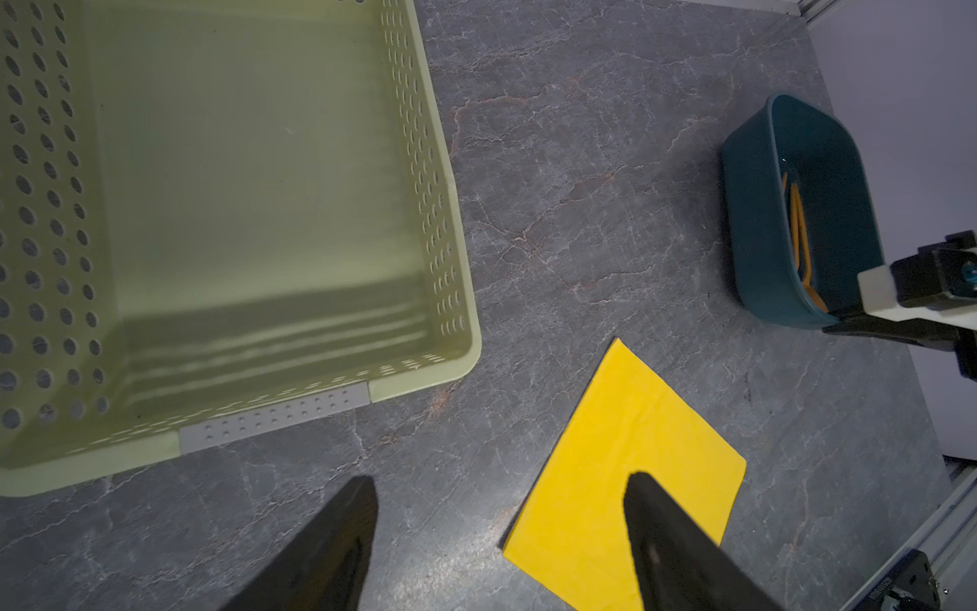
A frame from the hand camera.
Query: What's the remaining forward stroke to the empty green perforated basket at x=423, y=158?
A. 4.0 in B. 2.1 in C. 14.6 in D. 7.7 in
Result: D. 7.7 in
Query: In this wrist-cam shot, is the empty green perforated basket at x=423, y=158 on the left or the right side of the fingers?
A. right B. left
Result: B. left
